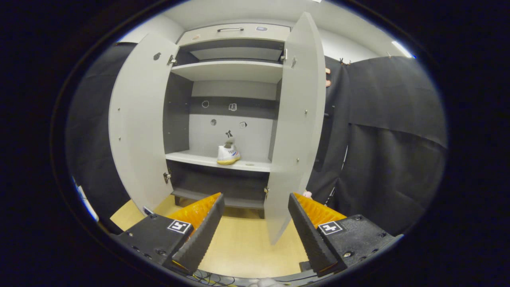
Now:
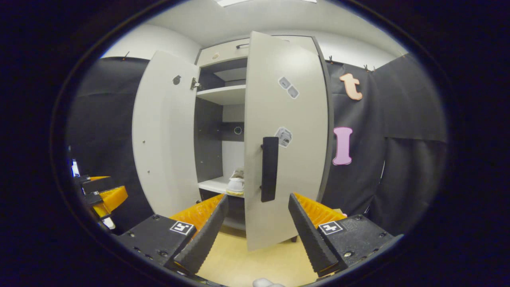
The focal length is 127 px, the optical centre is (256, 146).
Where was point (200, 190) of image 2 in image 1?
[166, 161]
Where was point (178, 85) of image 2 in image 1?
[157, 61]
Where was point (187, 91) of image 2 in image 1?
[163, 67]
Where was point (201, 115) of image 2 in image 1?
[172, 88]
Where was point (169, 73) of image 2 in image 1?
[151, 51]
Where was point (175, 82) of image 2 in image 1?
[155, 58]
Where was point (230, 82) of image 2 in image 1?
[204, 60]
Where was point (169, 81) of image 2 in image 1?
[150, 57]
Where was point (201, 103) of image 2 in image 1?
[173, 77]
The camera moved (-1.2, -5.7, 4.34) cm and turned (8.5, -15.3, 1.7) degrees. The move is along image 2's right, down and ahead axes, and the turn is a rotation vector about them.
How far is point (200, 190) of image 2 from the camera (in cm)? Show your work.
In image 1: (166, 161)
Lens distortion: too large to triangulate
Depth by eye ~ 50.5 cm
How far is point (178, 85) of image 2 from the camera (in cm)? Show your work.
In image 1: (157, 61)
Lens distortion: too large to triangulate
Depth by eye ~ 34.5 cm
